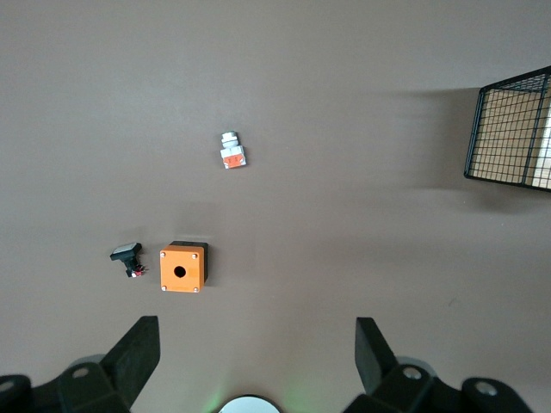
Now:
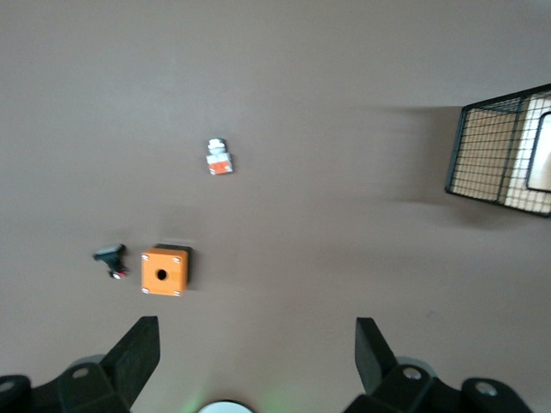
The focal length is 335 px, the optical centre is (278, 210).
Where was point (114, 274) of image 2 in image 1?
[132, 273]
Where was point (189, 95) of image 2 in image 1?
[200, 89]
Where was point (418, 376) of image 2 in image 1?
on the gripper
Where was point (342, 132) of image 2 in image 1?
[357, 120]
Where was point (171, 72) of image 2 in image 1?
[181, 66]
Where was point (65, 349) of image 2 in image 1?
[86, 349]
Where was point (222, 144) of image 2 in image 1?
[235, 138]
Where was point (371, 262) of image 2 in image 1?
[390, 251]
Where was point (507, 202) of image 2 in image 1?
[535, 183]
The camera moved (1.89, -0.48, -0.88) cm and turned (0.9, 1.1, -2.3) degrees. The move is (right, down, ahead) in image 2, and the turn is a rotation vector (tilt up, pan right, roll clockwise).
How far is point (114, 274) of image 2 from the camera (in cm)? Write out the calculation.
Match in image 1: (132, 273)
Lens distortion: small
Corrected for the turn = (132, 273) rotated by (-0.9, -1.1, 2.3) degrees = (121, 273)
Parallax in x = 121 - 114 = 7 px, too small to triangulate
Estimated depth ≈ 65.2 cm
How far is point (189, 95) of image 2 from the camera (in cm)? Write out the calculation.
Match in image 1: (200, 89)
Lens distortion: small
Corrected for the turn = (200, 89) rotated by (-0.9, -1.1, 2.3) degrees = (198, 91)
Parallax in x = 198 - 189 = 9 px, too small to triangulate
Estimated depth ≈ 60.7 cm
